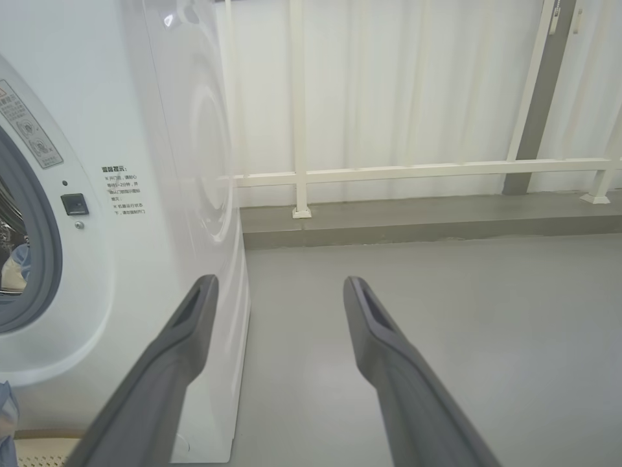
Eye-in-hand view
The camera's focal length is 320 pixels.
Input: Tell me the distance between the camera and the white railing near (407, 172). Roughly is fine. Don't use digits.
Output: Forty-nine inches.
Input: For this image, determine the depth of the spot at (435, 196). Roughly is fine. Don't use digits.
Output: Fifty-five inches.
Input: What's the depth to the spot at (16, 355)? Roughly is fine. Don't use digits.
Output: Fourteen inches.
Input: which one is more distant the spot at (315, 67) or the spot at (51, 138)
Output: The spot at (315, 67).
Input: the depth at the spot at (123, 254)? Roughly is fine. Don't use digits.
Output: Twelve inches.
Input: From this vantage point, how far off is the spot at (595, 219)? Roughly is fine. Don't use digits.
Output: Forty-nine inches.
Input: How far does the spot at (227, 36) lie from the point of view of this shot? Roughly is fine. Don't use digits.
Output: Forty inches.
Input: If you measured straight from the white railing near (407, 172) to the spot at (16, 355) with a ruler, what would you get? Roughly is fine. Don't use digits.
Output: Forty-eight inches.
